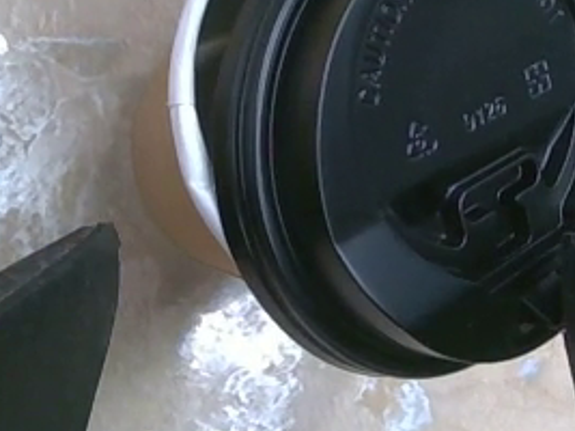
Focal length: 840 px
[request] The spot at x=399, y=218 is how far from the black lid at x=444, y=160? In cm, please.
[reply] approximately 1.4 cm
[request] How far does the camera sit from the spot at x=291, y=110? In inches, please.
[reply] approximately 5.0 in
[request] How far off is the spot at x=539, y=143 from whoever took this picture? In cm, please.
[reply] approximately 15.0 cm
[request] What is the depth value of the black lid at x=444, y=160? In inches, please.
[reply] approximately 5.5 in
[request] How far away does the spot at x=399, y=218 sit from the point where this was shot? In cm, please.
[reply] approximately 13.4 cm
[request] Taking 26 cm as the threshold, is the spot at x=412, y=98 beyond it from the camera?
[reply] no
